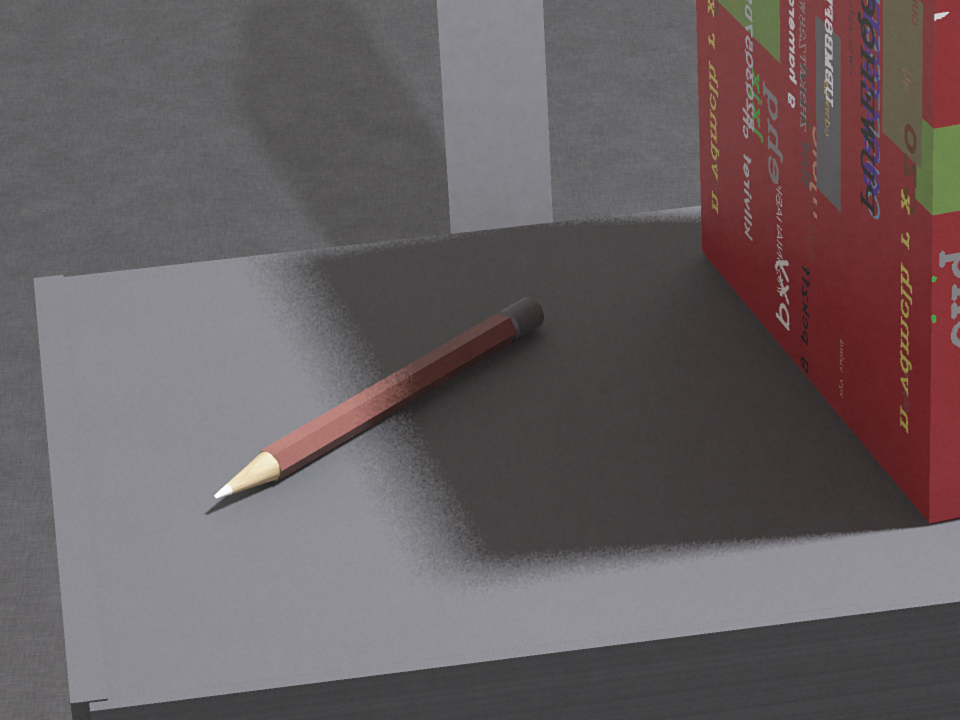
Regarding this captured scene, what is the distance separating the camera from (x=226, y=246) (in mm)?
4304

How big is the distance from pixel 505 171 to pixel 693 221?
273.0 centimetres

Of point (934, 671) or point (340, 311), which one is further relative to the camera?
point (340, 311)

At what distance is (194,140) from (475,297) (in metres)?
3.711

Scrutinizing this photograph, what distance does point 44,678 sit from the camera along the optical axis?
342.5cm

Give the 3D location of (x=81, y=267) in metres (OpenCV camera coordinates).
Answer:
(-0.498, -0.116, 4.271)

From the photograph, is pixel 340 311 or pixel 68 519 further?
pixel 340 311

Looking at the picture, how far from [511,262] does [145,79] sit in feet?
12.826

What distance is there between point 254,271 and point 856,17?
22.1 centimetres

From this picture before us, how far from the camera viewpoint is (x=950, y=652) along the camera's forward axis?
78.0 cm

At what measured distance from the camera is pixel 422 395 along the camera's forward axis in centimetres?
87.5

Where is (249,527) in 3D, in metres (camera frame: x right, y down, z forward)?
(-0.055, 0.040, 0.821)

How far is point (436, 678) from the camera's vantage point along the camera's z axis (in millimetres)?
762

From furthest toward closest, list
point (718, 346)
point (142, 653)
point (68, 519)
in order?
point (718, 346)
point (68, 519)
point (142, 653)

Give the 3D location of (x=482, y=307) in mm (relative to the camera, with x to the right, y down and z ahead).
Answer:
(1, -14, 919)

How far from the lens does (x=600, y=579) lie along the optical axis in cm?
79.1

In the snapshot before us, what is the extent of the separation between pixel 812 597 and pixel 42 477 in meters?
3.068

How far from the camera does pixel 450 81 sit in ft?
11.927

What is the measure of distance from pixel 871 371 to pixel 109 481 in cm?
18.9

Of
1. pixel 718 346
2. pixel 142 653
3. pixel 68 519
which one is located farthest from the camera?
pixel 718 346

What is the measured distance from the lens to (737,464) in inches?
32.90

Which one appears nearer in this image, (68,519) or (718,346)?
(68,519)

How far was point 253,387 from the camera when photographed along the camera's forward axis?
0.885 m
